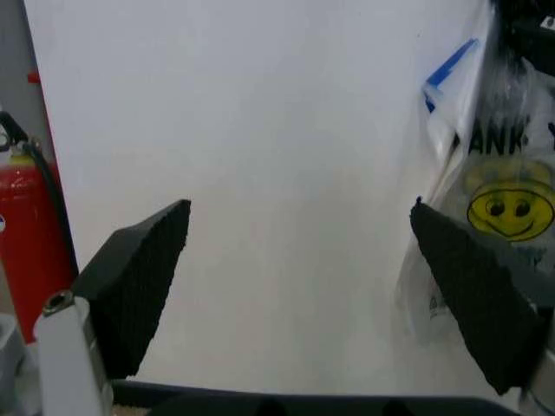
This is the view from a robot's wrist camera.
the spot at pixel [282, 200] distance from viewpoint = 48.9 cm
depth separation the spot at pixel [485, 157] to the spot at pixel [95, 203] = 12.6 cm
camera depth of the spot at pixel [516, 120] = 39.4 cm
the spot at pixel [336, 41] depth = 42.9 cm
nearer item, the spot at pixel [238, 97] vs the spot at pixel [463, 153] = The spot at pixel [463, 153]
